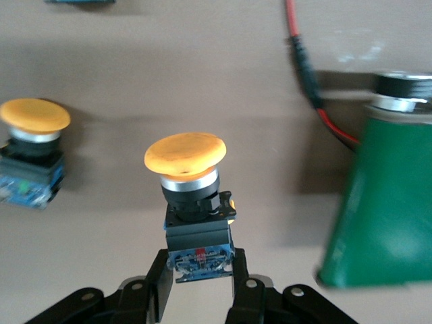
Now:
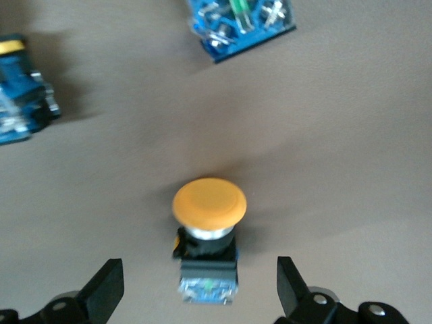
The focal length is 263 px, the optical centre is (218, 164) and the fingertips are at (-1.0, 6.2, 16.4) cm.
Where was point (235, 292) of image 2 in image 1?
[46, 198]
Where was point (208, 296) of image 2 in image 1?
[22, 198]
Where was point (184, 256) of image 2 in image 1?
[5, 154]
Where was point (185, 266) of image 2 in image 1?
[5, 163]
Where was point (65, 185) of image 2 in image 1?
out of view
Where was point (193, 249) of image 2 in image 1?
[11, 147]
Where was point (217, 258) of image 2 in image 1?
[34, 162]
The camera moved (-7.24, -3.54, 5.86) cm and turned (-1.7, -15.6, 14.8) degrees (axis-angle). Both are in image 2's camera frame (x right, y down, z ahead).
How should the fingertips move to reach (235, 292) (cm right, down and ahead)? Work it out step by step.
Same point in image 1: (46, 198)
Lens distortion: small
Corrected for the turn = (46, 198) rotated by (1.7, 15.6, -14.8) degrees = (146, 216)
Disparity in x = 146 − 235 = -89 px
Pixels from centre = 146 − 218 = -72 px
Depth = (focal length × move right − pixels from centre × move ahead) ÷ disparity = (263 × (-7.24) − (-72) × 5.86) ÷ (-89) = (-1904.12 − (-421.92)) ÷ (-89) = -1482.2 ÷ (-89) = 16.7 cm
Right of the camera = (x − centre x) × depth ÷ focal length = (235 − 218) × 16.7 ÷ 263 = 1.1 cm
Down from the camera = (y − centre y) × depth ÷ focal length = (292 − 164) × 16.7 ÷ 263 = 8.1 cm
From the fingertips = (right, down, depth) − fingertips = (1.1, 8.1, 16.7) − (-1.0, 6.2, 16.4) = (2.1, 1.9, 0.3) cm
Is that point where the fingertips would close? no
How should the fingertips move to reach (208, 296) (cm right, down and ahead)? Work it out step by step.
Same point in image 1: (22, 198)
Lens distortion: small
Corrected for the turn = (22, 198) rotated by (1.7, 15.6, -14.8) degrees = (128, 220)
Disparity in x = 128 − 208 = -80 px
Pixels from centre = 128 − 218 = -90 px
Depth = (focal length × move right − pixels from centre × move ahead) ÷ disparity = (263 × (-7.24) − (-90) × 5.86) ÷ (-80) = (-1904.12 − (-527.4)) ÷ (-80) = -1376.72 ÷ (-80) = 17.2 cm
Right of the camera = (x − centre x) × depth ÷ focal length = (208 − 218) × 17.2 ÷ 263 = -0.7 cm
Down from the camera = (y − centre y) × depth ÷ focal length = (296 − 164) × 17.2 ÷ 263 = 8.6 cm
From the fingertips = (right, down, depth) − fingertips = (-0.7, 8.6, 17.2) − (-1.0, 6.2, 16.4) = (0.3, 2.4, 0.8) cm
Is that point where the fingertips would close? no
